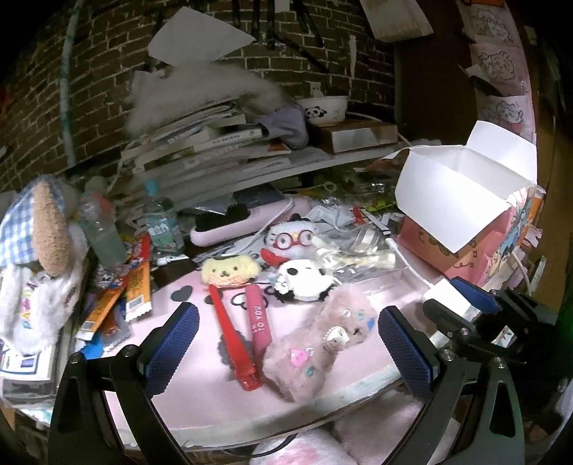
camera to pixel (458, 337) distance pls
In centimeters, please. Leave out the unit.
11.5

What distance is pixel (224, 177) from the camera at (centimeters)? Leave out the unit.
32.5

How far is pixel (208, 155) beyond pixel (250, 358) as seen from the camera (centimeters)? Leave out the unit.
17.7

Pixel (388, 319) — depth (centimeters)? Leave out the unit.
9.6

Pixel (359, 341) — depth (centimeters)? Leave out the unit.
16.9

